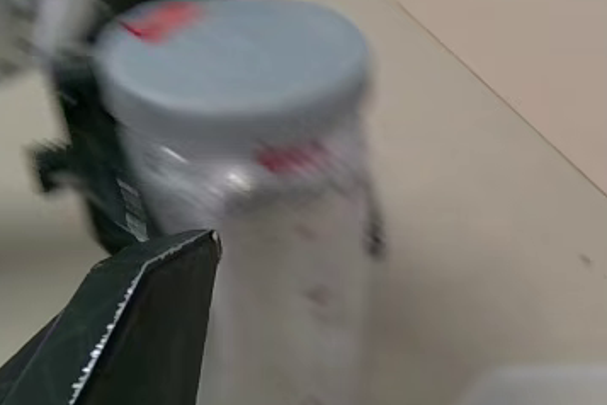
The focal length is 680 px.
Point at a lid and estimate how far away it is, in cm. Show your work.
Location: (199, 68)
Edges: (97, 70), (368, 70)
Span in the image = 368 - 97 = 271 px
Real span ≈ 5.1 cm
Distance from the camera = focal length × real span / span in the image = 680 × 5.1 / 271 = 12.8 cm
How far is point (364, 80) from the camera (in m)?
0.128
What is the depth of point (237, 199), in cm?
12.4
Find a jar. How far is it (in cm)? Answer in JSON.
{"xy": [233, 97], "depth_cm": 11.5}
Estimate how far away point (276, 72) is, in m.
0.121
